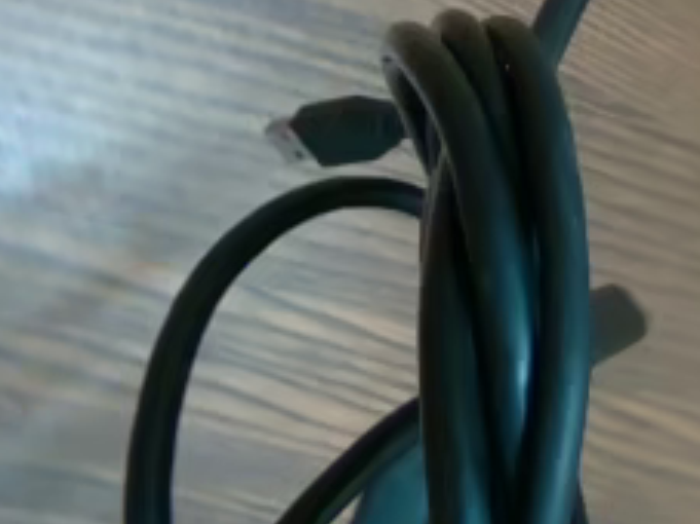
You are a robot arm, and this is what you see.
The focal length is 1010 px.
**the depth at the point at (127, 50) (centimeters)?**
I'd say 33.9 cm.

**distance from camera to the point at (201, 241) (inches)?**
It's roughly 13.6 in from the lens.

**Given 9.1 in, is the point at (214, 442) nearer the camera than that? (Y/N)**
N

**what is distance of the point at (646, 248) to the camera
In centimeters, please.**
I'd estimate 42.7 cm.

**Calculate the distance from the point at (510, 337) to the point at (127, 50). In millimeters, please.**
Somewhere around 278 mm.

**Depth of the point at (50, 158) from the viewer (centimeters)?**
Maybe 32.8 cm.

